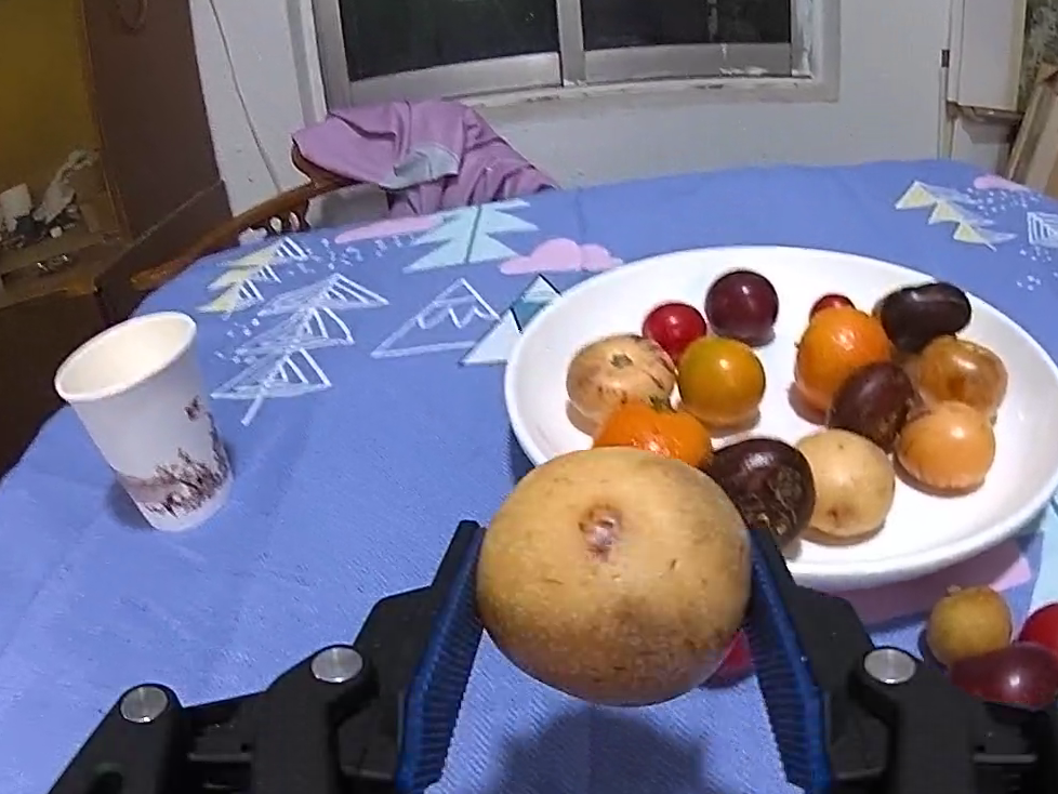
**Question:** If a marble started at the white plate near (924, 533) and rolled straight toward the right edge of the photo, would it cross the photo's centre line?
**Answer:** no

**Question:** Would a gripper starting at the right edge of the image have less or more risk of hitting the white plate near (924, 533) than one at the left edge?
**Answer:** more

